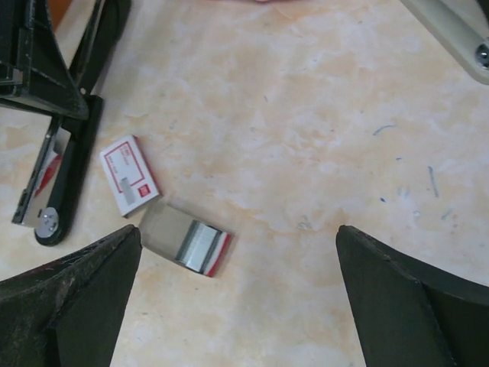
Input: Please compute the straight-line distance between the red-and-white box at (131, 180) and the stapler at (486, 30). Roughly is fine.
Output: 30 centimeters.
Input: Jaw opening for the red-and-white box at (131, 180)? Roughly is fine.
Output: 4 centimeters.
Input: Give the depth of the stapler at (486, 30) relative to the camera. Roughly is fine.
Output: 23 centimeters.
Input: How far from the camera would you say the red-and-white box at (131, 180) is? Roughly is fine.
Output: 29 centimeters.
